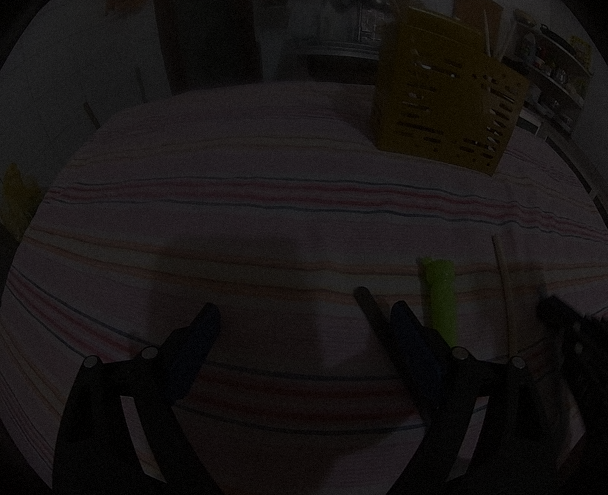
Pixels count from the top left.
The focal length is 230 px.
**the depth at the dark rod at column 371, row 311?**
approximately 11.9 centimetres

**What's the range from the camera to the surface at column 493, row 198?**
approximately 17.2 centimetres

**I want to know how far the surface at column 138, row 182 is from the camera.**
approximately 18.3 centimetres

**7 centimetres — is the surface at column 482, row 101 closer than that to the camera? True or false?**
false

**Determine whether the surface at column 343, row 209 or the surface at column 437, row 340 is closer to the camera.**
the surface at column 437, row 340

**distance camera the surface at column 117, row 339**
approximately 10.2 centimetres

